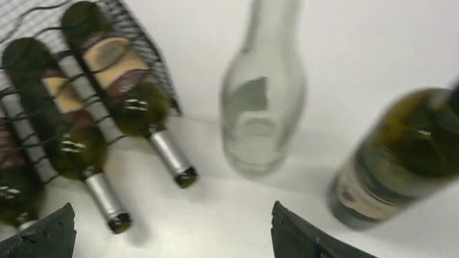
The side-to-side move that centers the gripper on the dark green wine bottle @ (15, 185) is 19 centimetres left.
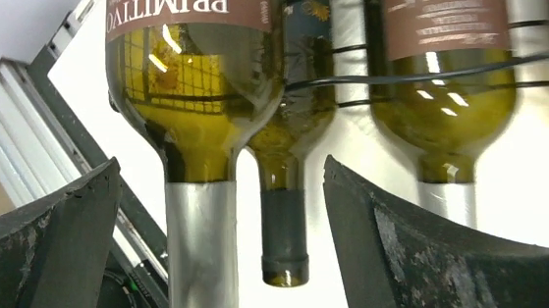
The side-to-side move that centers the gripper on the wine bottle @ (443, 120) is 11 centimetres right.
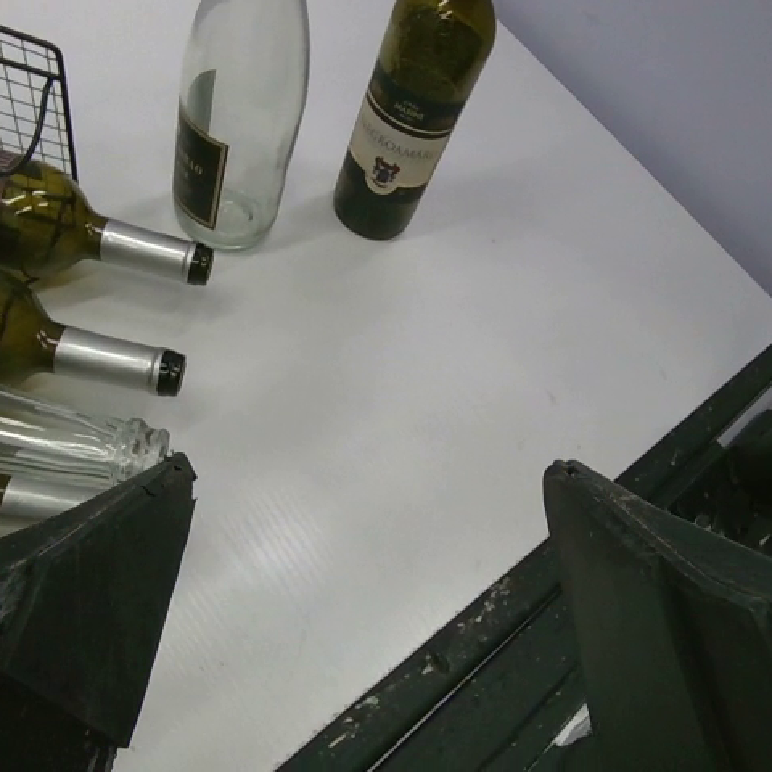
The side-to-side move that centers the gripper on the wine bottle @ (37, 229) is 22 centimetres left.
